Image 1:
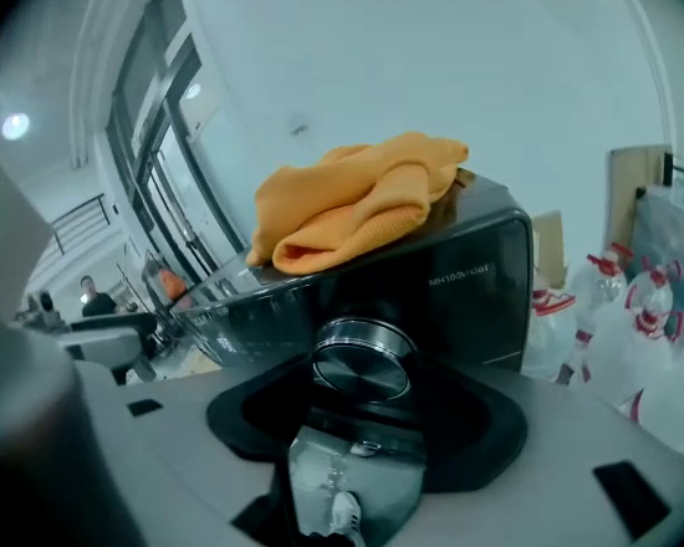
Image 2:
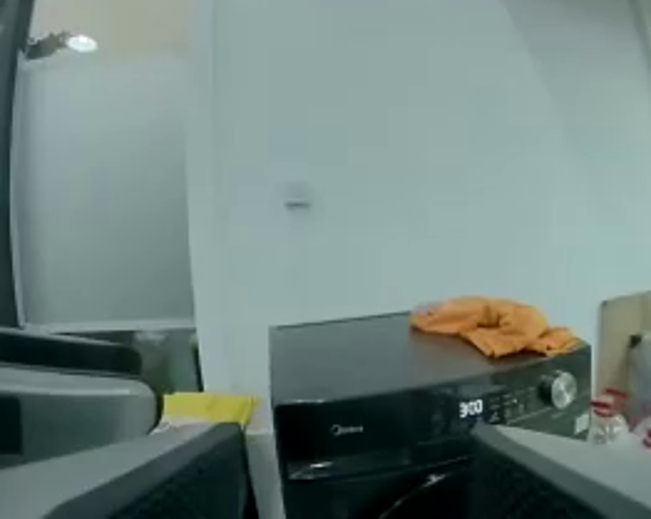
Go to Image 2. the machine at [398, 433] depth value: 0.548 m
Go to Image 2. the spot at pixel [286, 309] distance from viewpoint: 1.309 m
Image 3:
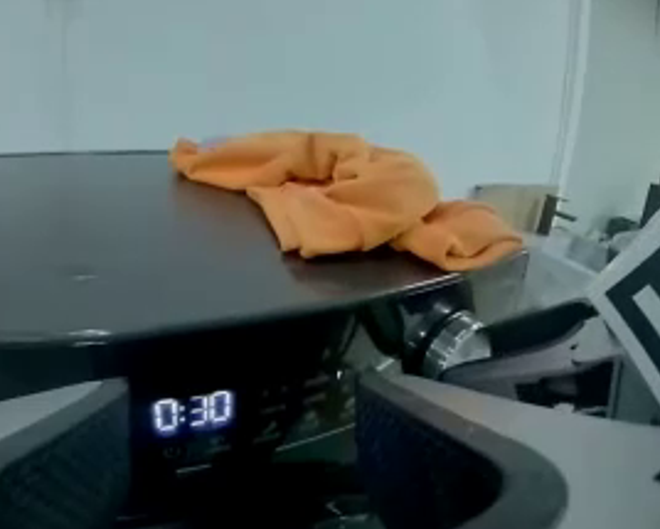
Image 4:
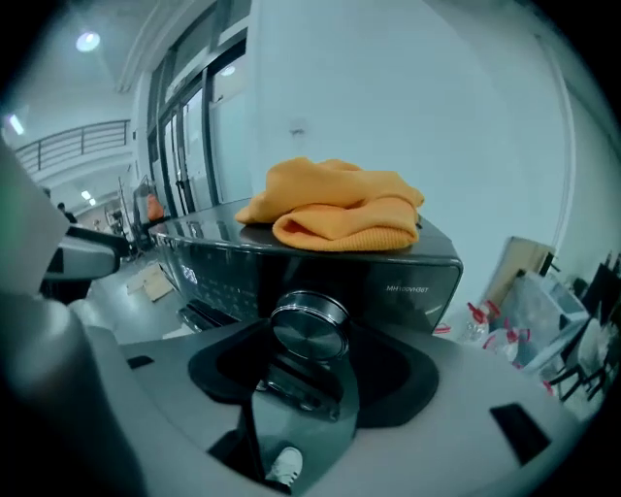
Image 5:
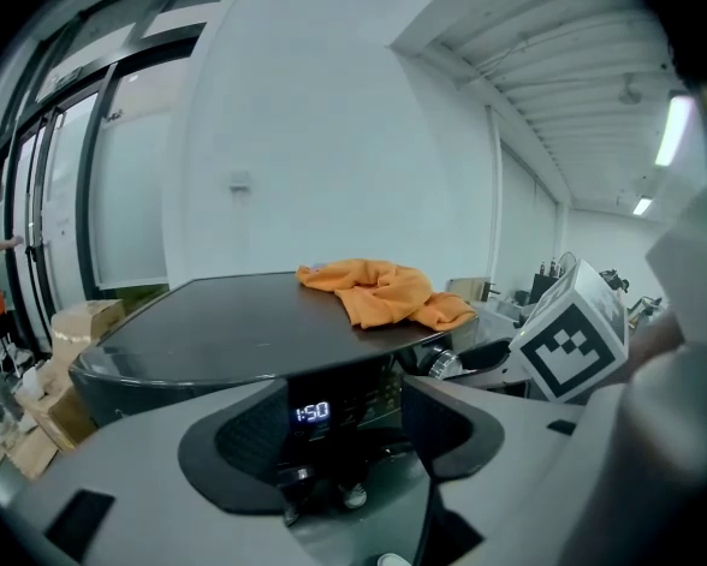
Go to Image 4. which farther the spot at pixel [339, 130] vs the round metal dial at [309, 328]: The spot at pixel [339, 130]
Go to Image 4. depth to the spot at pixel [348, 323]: 0.098 m
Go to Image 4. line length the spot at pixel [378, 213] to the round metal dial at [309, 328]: 0.092 m
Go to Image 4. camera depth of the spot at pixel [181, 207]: 2.026 m
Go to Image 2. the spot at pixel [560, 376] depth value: 0.587 m
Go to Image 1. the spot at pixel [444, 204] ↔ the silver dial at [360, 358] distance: 0.101 m
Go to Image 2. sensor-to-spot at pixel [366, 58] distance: 1.302 m
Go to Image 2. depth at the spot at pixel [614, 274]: 1.538 m
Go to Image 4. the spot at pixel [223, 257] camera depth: 0.130 m
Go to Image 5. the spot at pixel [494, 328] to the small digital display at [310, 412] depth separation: 0.996 m
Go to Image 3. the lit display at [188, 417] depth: 0.178 m
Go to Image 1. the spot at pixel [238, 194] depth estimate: 1.493 m
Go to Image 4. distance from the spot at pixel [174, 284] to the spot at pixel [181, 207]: 2.731 m
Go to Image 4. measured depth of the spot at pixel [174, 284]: 0.242 m
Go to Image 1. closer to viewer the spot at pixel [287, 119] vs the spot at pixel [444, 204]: The spot at pixel [444, 204]
